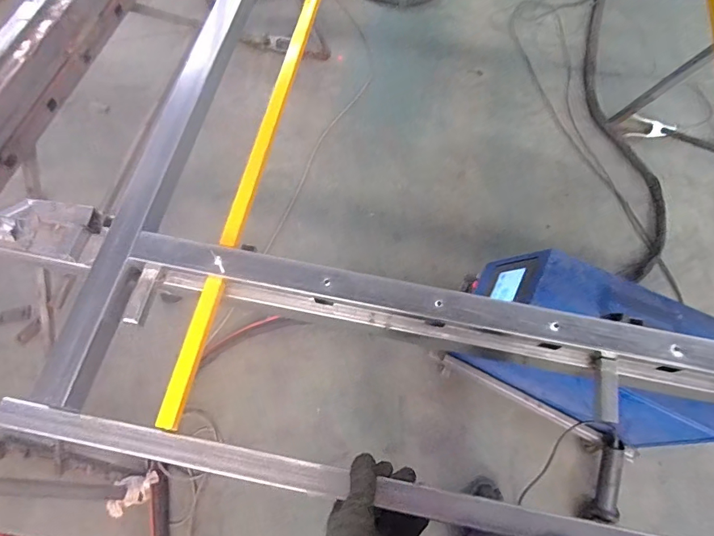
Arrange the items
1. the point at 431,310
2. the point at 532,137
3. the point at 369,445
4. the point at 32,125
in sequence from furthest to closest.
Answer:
1. the point at 532,137
2. the point at 369,445
3. the point at 32,125
4. the point at 431,310

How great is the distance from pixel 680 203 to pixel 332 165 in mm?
1213

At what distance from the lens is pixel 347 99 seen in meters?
1.674

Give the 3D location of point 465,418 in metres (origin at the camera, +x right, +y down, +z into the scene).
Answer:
(0.317, 0.437, 1.274)

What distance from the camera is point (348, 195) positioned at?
155.9 cm

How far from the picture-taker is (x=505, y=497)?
47.34 inches

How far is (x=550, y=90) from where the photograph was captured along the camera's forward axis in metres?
1.728

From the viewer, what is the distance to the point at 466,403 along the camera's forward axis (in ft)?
4.197

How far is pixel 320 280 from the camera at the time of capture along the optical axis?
0.530 metres

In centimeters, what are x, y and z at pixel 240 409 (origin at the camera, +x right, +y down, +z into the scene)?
(-33.8, 41.0, 126.7)

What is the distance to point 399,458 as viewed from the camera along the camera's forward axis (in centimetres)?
120.2

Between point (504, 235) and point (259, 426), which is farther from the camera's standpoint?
point (504, 235)

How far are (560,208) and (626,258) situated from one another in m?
0.281

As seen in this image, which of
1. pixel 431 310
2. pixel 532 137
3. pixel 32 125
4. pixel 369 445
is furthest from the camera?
pixel 532 137

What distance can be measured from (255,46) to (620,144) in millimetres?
1474

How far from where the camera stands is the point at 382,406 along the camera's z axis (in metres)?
1.295

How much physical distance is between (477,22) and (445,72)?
220mm

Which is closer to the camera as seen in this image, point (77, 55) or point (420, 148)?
point (77, 55)

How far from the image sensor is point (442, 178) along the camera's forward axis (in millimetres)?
1546

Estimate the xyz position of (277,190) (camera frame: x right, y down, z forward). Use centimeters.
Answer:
(-26.9, -26.3, 148.4)

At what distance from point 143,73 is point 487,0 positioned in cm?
140.4

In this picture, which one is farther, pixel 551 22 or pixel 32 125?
pixel 551 22

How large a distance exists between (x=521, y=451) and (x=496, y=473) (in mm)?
92
